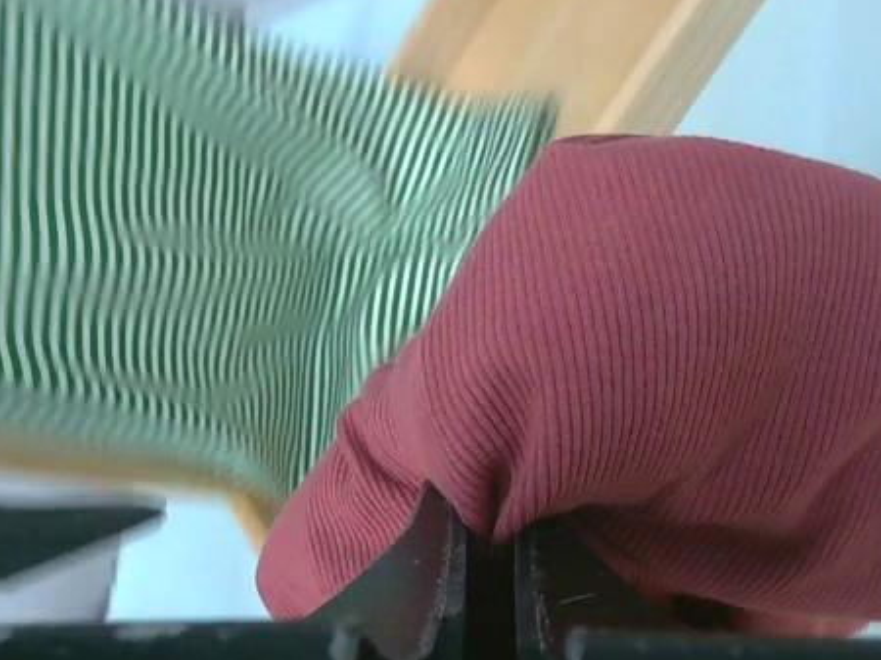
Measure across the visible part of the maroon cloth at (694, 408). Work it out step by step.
Actual size ~ 7.3 cm
Endpoints: (688, 592), (703, 140)
Size in pixels = sqrt((703 - 688)**2 + (592 - 140)**2) = 452 px
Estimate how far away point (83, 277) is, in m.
0.425
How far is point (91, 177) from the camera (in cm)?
45.2
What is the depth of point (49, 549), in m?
0.250
